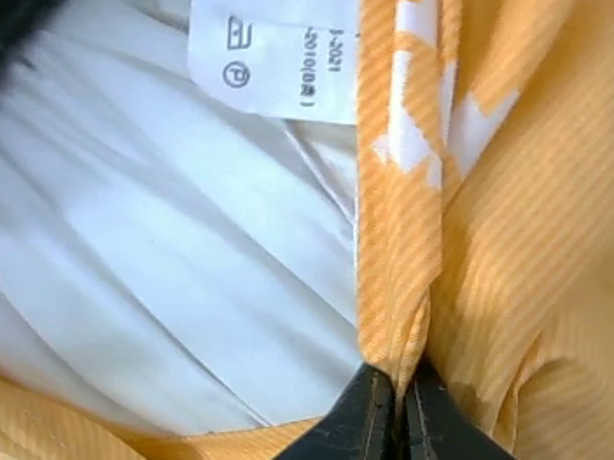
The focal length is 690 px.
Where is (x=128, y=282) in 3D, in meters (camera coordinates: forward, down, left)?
(0.173, 0.013, 0.043)

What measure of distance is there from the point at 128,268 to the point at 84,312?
1.6 cm

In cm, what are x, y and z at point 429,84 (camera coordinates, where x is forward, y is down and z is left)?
(12.2, -2.5, -2.2)

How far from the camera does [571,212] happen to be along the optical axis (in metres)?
0.122

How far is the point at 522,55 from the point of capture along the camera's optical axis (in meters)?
0.126

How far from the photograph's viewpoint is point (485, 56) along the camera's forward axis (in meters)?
0.129

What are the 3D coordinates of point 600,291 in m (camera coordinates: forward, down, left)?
(0.157, 0.015, -0.070)

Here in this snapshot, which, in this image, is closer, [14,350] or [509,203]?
[509,203]

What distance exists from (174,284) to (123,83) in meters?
0.048

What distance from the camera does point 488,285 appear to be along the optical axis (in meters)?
0.118

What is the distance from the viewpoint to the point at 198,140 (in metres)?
0.167

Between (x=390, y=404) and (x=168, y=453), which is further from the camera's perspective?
(x=168, y=453)

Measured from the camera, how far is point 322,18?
15.4cm

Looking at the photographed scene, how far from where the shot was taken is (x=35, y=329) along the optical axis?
0.587 feet

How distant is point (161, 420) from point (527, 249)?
0.344ft

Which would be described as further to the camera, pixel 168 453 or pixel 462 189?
pixel 168 453

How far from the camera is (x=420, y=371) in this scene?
0.127m

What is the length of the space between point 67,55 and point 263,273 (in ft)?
0.220

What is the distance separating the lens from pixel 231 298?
0.546ft

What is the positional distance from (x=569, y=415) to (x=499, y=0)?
8.9 centimetres

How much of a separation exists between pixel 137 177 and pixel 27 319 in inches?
1.80
